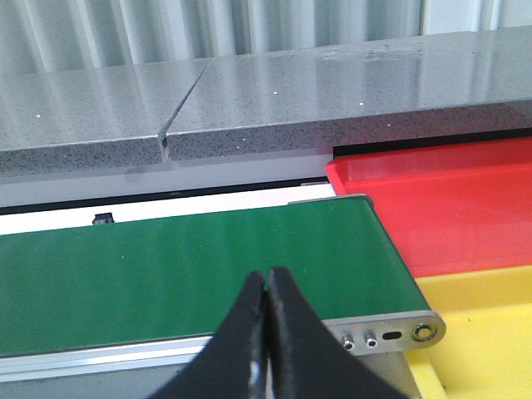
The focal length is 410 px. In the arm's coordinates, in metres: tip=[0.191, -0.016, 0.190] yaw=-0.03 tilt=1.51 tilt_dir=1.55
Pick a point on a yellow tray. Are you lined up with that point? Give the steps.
Yellow tray: at (482, 333)
Going straight down, the gripper lands: below the picture
Offset right in the picture ≈ 0.150 m
Offset up in the picture ≈ 0.152 m
Picture right, in the arm's axes = (cos(yaw), sin(yaw)) = (cos(-0.03), sin(-0.03)) = (1.000, -0.030)
Picture up, in the arm's axes = (-sin(yaw), cos(yaw)) = (0.030, 1.000)
Move = offset right × picture right + offset up × picture up = 0.150 × (1.000, -0.030) + 0.152 × (0.030, 1.000) = (0.155, 0.147) m
Goal = tip + move = (0.191, -0.016) + (0.155, 0.147) = (0.346, 0.131) m
Length of the move = √(0.155² + 0.147²) = 0.214 m
Lined up (within 0.02 m)? 0.214 ≥ 0.02, so no
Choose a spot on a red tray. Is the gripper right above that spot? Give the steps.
Red tray: at (449, 209)
Going straight down, the gripper lands: below the picture
Offset right in the picture ≈ 0.197 m
Offset up in the picture ≈ 0.336 m
Picture right, in the arm's axes = (cos(yaw), sin(yaw)) = (cos(-0.03), sin(-0.03)) = (1.000, -0.030)
Picture up, in the arm's axes = (-sin(yaw), cos(yaw)) = (0.030, 1.000)
Move = offset right × picture right + offset up × picture up = 0.197 × (1.000, -0.030) + 0.336 × (0.030, 1.000) = (0.207, 0.330) m
Goal = tip + move = (0.191, -0.016) + (0.207, 0.330) = (0.398, 0.314) m
Length of the move = √(0.207² + 0.330²) = 0.390 m
Lined up (within 0.02 m)? 0.390 ≥ 0.02, so no
